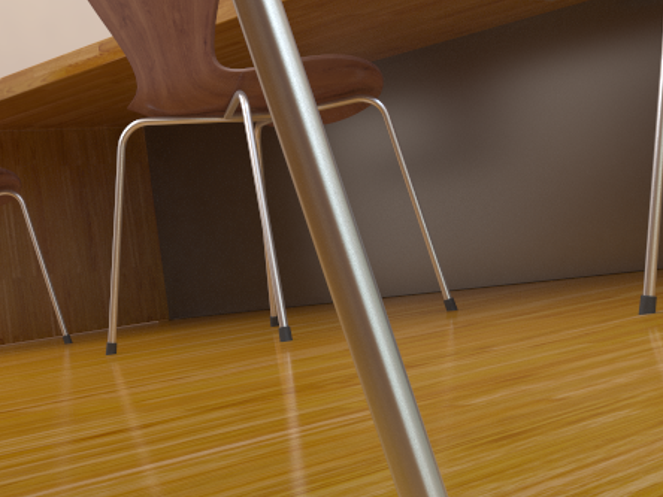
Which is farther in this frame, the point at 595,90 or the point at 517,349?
the point at 595,90

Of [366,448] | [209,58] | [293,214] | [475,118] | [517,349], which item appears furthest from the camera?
[293,214]

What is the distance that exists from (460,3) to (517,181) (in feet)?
1.58

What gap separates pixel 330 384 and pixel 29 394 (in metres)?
0.47

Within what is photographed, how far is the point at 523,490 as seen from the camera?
0.51 m

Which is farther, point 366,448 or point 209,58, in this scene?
point 209,58

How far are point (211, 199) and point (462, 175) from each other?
0.87 meters

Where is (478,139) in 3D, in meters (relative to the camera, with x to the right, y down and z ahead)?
(0.32, -0.24, 2.95)

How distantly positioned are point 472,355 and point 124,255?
2.61 m

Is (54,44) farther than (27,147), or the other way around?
(54,44)

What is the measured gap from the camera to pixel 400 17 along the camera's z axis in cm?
262

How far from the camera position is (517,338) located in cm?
131

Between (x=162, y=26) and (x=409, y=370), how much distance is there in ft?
3.36

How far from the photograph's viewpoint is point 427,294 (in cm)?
299

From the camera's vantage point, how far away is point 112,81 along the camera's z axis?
9.54 ft

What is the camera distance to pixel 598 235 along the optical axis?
9.03ft

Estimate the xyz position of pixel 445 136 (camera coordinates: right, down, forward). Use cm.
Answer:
(26, -25, 301)

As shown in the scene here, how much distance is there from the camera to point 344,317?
34cm

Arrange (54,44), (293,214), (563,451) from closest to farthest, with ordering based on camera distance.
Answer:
(563,451)
(293,214)
(54,44)

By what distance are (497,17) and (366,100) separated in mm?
784

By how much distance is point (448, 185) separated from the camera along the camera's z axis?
119 inches

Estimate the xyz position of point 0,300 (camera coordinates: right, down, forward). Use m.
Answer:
(-0.85, 0.13, 3.38)

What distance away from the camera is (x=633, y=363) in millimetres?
928
